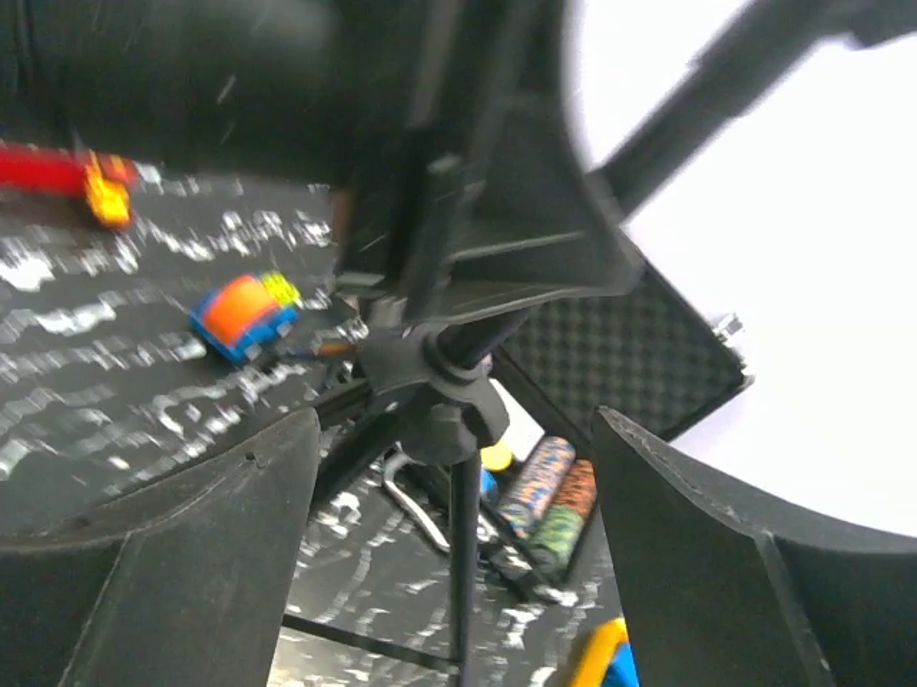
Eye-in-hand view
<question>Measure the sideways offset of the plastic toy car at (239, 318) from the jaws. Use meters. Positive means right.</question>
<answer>-0.18</answer>
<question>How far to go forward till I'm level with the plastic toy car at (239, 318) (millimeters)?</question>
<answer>239</answer>
